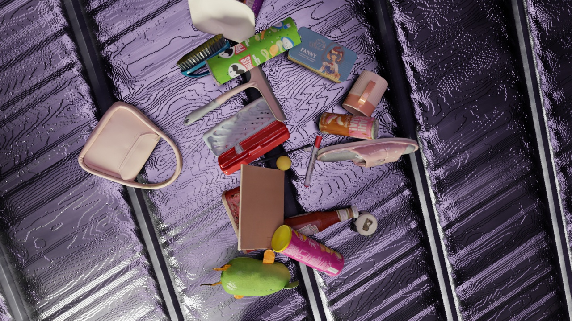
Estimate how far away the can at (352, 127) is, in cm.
106.6
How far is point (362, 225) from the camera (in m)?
1.133
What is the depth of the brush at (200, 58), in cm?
104.1
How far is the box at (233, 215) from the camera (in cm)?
108.0
